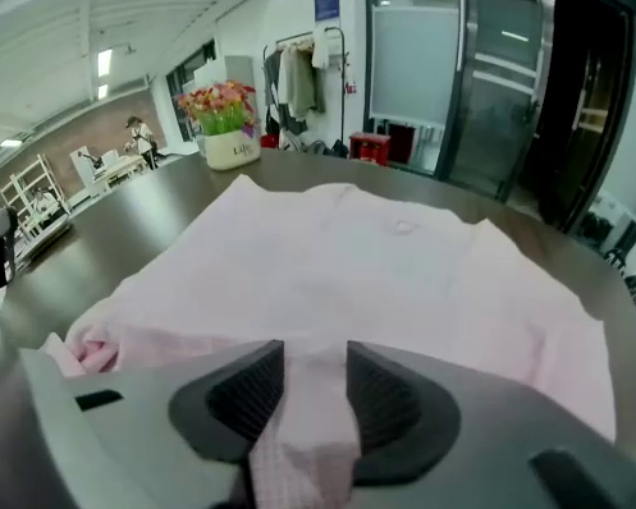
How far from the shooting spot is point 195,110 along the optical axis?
0.300 meters

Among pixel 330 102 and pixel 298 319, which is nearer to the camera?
pixel 298 319

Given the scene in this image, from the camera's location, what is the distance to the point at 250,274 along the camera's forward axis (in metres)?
0.155

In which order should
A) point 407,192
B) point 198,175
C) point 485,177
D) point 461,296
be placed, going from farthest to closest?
point 485,177 > point 198,175 > point 407,192 > point 461,296

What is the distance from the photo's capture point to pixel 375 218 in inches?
8.61

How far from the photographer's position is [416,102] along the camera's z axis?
154.0 cm

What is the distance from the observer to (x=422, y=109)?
5.073 feet

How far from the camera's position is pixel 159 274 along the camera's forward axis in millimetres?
146

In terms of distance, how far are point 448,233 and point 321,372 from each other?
195 millimetres

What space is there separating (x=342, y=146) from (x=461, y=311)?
2078 mm

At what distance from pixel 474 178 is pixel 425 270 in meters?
2.284

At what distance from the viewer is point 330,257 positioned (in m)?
0.173

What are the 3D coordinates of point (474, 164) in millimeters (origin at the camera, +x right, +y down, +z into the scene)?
(1602, -910, 1547)

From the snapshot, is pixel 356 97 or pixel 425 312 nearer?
pixel 425 312

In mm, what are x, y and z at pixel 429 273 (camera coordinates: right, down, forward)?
(99, 17, 158)

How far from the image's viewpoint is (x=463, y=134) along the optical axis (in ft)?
4.724

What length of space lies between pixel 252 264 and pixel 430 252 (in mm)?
170
